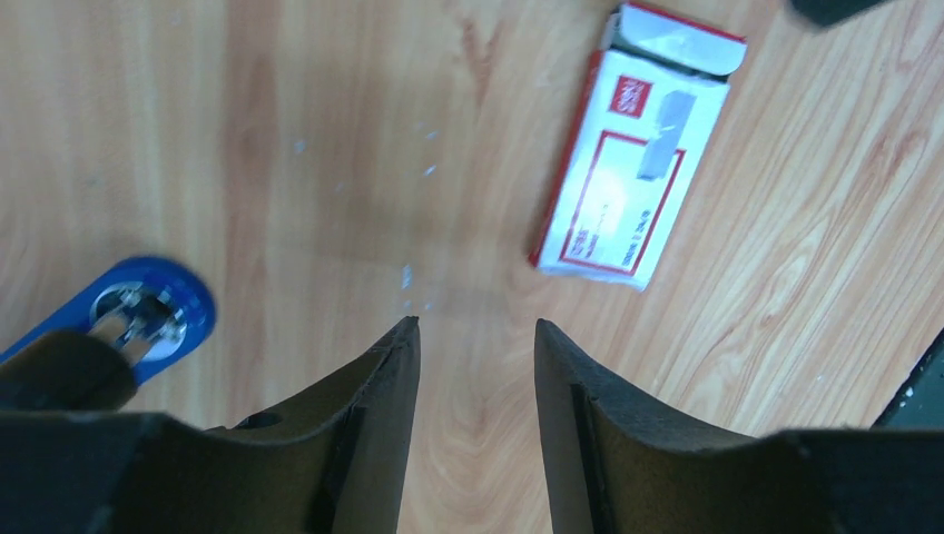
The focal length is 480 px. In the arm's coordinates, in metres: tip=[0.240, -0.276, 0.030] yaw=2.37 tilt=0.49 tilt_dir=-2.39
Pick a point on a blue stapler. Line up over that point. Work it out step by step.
Blue stapler: pixel (134, 317)
Where the gripper would land: (474, 295)
Gap right in the picture ≈ -0.109 m
Gap up in the picture ≈ 0.000 m
Picture right, in the arm's axes = (cos(yaw), sin(yaw)) = (cos(2.37), sin(2.37)) = (-0.717, 0.697)
Picture up, in the arm's axes = (-sin(yaw), cos(yaw)) = (-0.697, -0.717)
Move = gap right * picture right + gap up * picture up = -0.109 * (-0.717, 0.697) + 0.000 * (-0.697, -0.717) = (0.078, -0.076) m
Target = tip + move = (0.240, -0.276) + (0.078, -0.076) = (0.318, -0.352) m
Distance to move = sqrt(0.078^2 + (-0.076)^2) = 0.109 m
Already lined up (within 0.02 m)? 0.109 >= 0.02, so no
